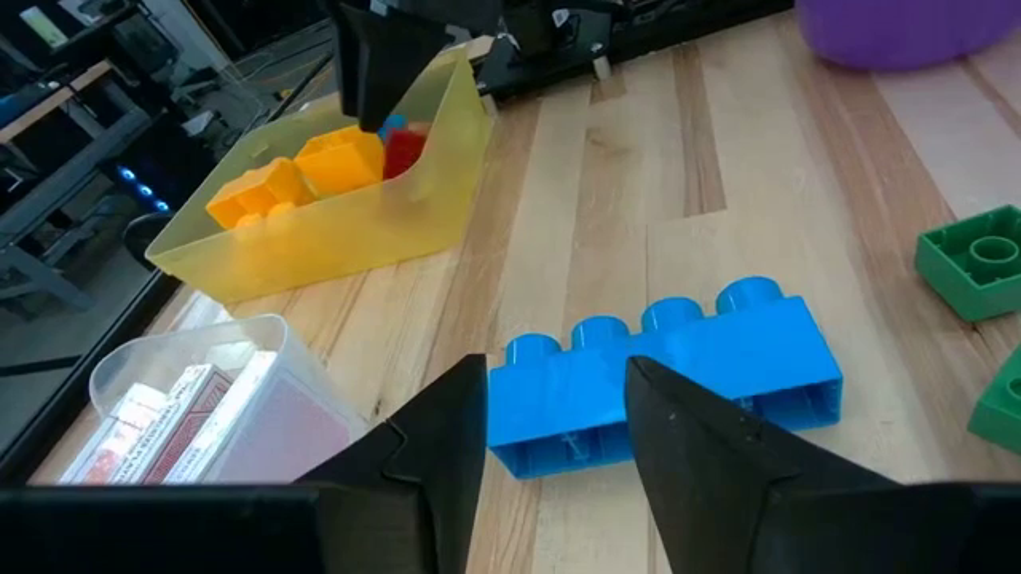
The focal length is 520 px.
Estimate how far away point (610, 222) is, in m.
0.31
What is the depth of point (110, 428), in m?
0.25
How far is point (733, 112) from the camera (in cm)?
33.5
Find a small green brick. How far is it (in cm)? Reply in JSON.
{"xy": [969, 252], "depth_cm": 18.9}
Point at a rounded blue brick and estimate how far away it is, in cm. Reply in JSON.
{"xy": [750, 292], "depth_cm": 20.4}
